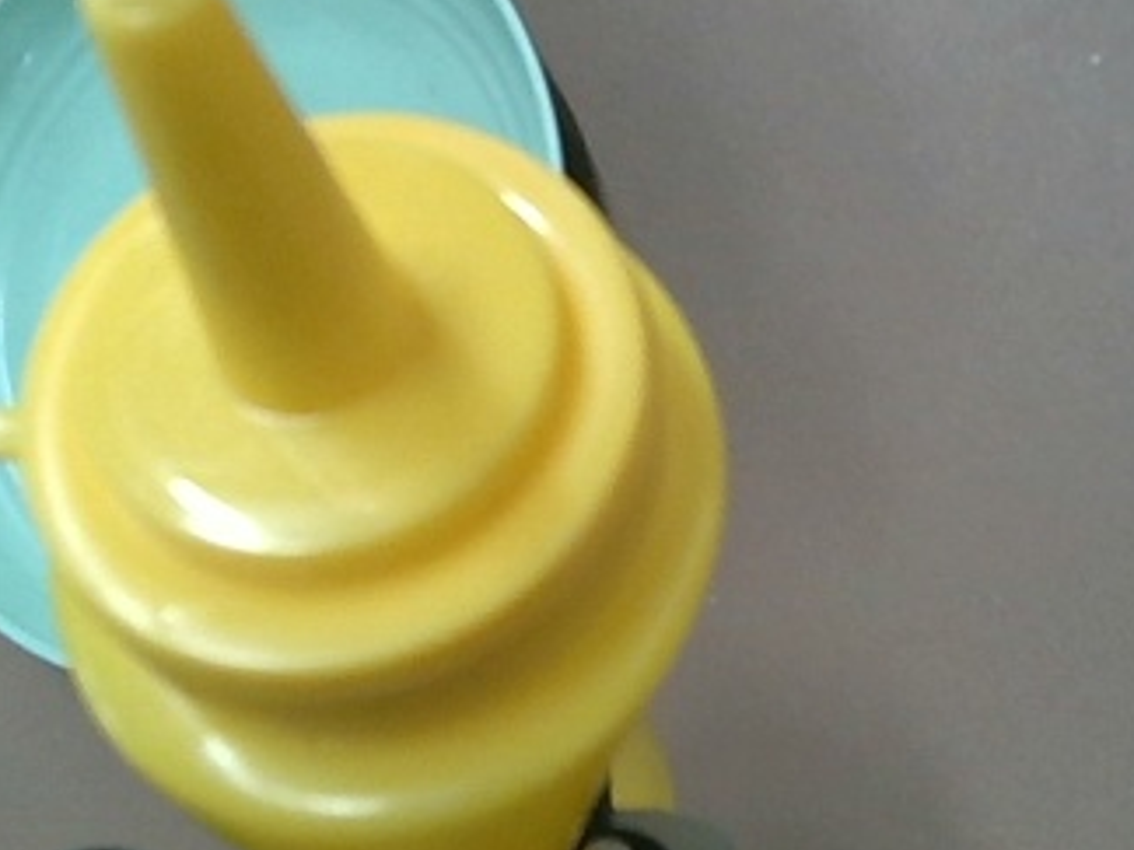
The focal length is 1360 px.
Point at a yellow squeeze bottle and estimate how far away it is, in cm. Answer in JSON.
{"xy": [376, 435], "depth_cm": 7.7}
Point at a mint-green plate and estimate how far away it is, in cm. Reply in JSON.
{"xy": [369, 1], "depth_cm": 33.4}
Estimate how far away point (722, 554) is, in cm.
28.4
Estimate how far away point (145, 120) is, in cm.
6.9
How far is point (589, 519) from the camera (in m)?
0.08
